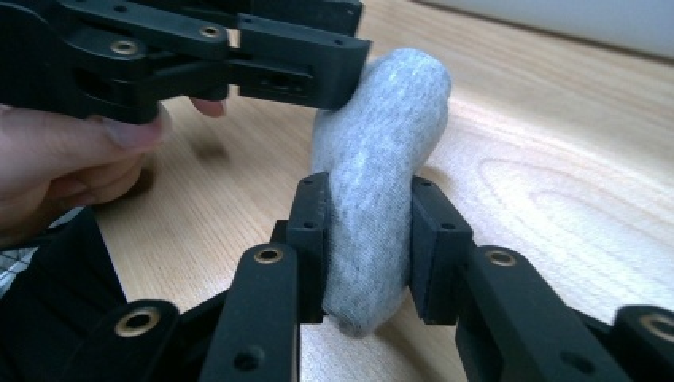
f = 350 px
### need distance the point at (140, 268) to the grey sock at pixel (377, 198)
12.5 cm

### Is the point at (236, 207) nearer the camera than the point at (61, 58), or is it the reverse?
the point at (61, 58)

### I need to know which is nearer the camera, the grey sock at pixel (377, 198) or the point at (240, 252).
the grey sock at pixel (377, 198)

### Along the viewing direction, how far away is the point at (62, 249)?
23.8 cm

